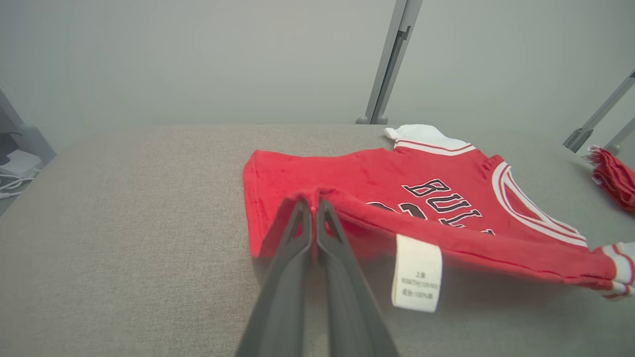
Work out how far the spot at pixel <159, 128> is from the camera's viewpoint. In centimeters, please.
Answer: 42.6 centimetres
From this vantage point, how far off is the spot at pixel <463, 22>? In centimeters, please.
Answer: 64.9 centimetres
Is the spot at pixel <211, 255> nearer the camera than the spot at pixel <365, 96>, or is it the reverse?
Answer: The spot at pixel <211, 255>
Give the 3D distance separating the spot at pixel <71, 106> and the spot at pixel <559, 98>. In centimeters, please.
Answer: 157.8 centimetres
